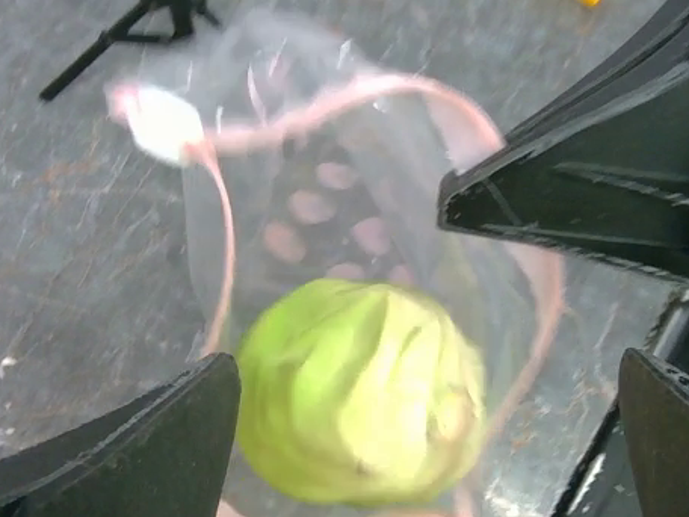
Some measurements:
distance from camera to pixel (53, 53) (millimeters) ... 515
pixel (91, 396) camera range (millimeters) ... 417
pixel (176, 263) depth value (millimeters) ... 454
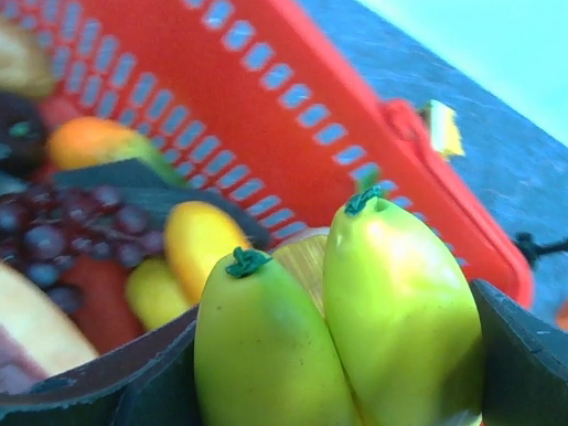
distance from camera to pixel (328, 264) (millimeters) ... 106
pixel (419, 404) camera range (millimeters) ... 96
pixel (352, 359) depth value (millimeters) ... 98
